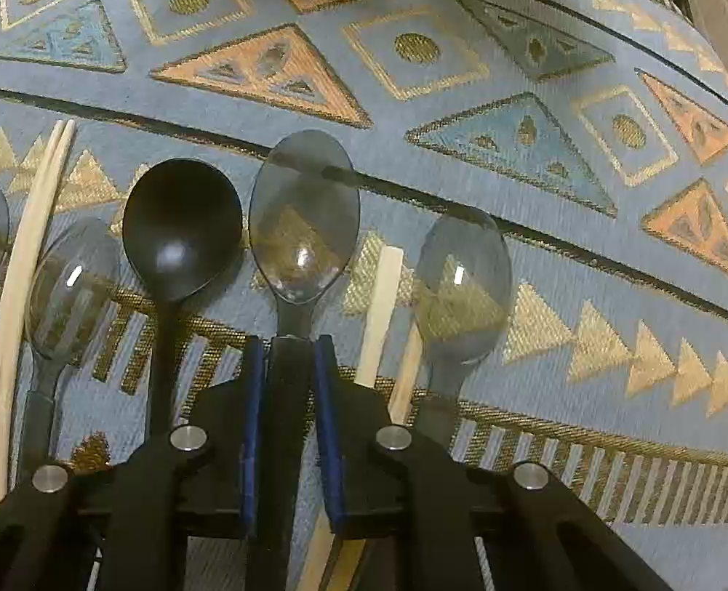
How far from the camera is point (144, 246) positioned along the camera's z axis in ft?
0.39

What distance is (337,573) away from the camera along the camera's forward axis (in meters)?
0.12

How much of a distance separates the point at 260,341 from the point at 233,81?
0.10 m

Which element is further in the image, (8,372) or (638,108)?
(638,108)

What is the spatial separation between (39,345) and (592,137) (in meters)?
0.22

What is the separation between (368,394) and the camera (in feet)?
0.33

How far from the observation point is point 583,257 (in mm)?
149

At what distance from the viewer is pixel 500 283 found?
143mm

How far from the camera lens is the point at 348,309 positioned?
0.14 metres

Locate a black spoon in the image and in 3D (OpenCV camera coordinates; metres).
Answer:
(181,231), at (-0.052, -0.018, 0.119)

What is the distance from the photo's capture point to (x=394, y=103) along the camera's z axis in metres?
0.15

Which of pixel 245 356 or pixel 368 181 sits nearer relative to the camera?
pixel 245 356

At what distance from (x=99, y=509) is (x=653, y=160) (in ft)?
0.73

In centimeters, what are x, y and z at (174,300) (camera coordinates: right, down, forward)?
(-5.5, 0.2, 12.3)

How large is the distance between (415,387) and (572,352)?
2.24 inches

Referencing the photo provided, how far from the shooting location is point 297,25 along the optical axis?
0.511 feet

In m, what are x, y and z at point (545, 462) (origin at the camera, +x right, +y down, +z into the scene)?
(0.062, 0.056, 0.133)

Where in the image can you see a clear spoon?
(463,282)

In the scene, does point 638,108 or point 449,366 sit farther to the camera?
point 638,108
